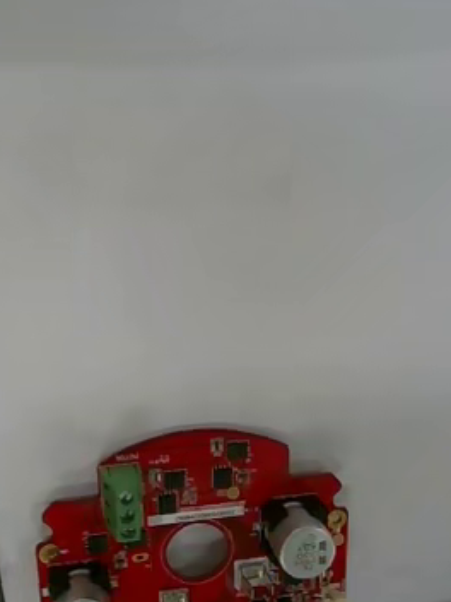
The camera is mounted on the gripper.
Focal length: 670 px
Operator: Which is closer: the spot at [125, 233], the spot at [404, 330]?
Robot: The spot at [125, 233].
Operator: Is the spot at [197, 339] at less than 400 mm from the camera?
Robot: Yes.
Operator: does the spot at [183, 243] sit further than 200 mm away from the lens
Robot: No.
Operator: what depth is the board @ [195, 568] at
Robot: 194 mm.
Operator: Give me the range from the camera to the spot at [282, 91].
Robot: 161 mm.
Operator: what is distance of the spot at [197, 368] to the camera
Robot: 179 mm.
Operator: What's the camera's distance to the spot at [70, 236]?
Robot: 158 mm.
